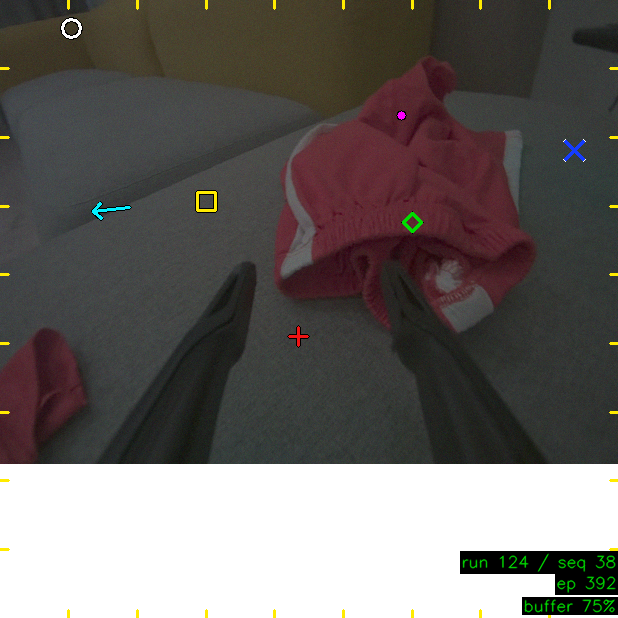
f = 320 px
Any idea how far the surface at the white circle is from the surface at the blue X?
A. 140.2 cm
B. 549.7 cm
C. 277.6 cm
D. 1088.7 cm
C
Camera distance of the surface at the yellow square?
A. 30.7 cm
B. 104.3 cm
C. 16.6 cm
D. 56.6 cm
A
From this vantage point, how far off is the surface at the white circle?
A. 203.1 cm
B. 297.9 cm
A
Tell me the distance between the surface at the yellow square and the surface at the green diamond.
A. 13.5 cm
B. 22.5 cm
B
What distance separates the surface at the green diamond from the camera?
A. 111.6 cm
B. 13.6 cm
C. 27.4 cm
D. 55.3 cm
B
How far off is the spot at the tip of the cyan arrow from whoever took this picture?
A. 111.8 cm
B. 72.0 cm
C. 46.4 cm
C
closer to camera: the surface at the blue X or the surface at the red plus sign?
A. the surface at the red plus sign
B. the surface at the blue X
A
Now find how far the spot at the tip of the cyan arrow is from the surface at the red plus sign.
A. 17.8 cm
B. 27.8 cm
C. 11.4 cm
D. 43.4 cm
D
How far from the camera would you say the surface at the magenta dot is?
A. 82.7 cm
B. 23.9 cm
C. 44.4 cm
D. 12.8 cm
B
